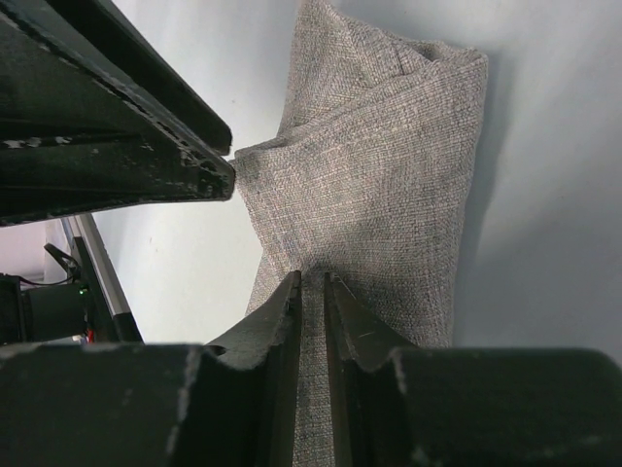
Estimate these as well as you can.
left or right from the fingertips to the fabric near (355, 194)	Right
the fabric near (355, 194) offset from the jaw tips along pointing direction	1.5cm
